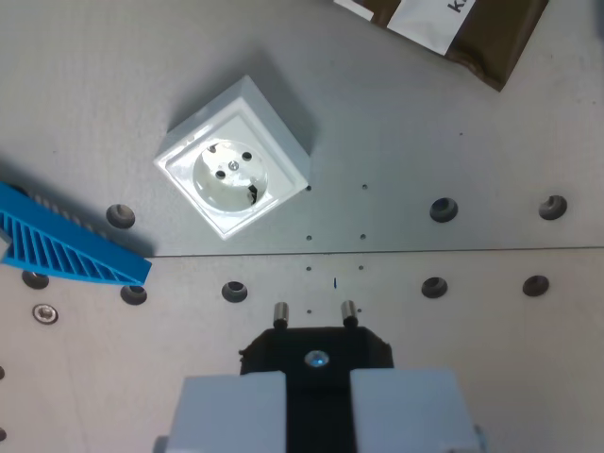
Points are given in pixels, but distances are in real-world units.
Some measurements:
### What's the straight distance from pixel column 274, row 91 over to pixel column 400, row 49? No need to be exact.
0.07m

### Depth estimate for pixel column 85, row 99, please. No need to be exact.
0.34m

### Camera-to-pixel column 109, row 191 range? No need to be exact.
0.36m

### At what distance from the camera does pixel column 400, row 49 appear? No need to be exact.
0.33m

